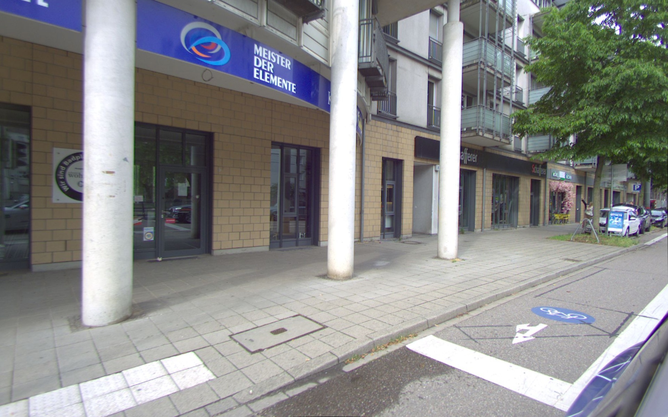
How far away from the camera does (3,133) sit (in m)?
9.28

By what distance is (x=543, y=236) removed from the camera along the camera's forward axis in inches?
602

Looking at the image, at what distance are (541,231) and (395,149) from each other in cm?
1056

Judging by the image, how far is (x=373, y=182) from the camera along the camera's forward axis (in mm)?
12229

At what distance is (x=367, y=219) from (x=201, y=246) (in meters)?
5.70

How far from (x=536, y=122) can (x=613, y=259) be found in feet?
22.4

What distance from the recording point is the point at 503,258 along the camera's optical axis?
8.98m

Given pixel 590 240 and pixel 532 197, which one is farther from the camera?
pixel 532 197

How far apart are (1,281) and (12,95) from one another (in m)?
3.15

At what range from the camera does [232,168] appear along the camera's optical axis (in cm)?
884

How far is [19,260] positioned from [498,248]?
1247 cm

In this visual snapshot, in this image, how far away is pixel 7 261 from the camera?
253 inches

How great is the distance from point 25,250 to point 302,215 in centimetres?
730

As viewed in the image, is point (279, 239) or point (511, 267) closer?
point (511, 267)

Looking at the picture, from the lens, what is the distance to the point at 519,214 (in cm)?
2066

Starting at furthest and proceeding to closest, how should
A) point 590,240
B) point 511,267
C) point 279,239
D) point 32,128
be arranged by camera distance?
point 590,240 > point 279,239 > point 511,267 > point 32,128

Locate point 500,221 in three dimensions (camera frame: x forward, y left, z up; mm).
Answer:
(21546, -10658, -1018)

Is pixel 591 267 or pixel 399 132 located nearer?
pixel 591 267

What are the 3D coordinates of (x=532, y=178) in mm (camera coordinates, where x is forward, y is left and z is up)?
(21493, -12613, 1581)

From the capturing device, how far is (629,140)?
13.2 metres

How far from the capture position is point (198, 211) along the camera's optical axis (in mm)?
8807

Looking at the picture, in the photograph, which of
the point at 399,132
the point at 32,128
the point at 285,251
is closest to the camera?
the point at 32,128

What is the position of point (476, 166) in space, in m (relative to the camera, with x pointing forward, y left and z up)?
(16.94, -7.20, 1.79)
